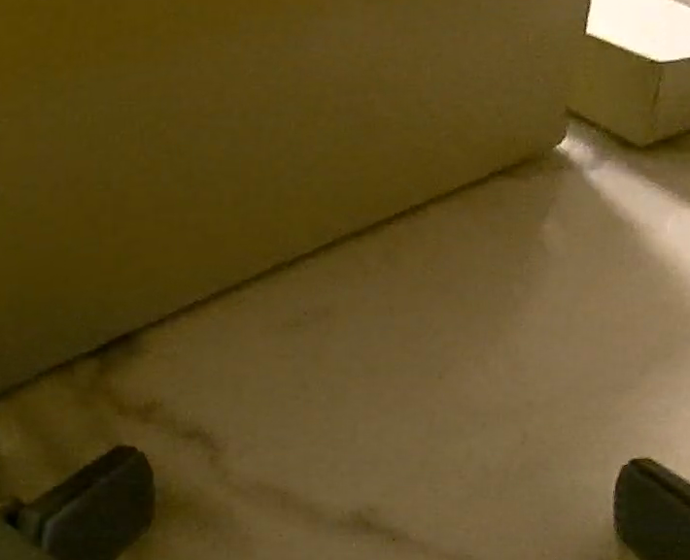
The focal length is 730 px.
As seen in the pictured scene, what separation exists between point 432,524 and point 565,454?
0.036 metres

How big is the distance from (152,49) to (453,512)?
0.386 feet

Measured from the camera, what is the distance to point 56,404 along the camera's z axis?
0.167 meters

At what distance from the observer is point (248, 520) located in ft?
0.466

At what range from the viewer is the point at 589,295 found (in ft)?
0.658

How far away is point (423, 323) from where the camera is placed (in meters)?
0.192

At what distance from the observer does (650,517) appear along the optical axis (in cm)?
11.4

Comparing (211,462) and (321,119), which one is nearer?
(211,462)

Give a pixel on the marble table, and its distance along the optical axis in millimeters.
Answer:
(573, 374), 175 millimeters

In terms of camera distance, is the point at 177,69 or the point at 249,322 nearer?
the point at 177,69

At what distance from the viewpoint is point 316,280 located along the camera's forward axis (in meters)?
0.207

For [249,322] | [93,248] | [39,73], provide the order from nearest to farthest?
[39,73] → [93,248] → [249,322]

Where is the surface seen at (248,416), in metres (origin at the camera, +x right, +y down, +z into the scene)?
(-0.023, 0.032, 0.166)

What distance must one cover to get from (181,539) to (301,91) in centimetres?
11.1

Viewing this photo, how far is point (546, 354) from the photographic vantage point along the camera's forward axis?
0.181 m

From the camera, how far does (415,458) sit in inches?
6.11

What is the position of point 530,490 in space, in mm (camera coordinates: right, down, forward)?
(39, 45, 147)

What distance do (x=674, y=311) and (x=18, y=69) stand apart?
181mm
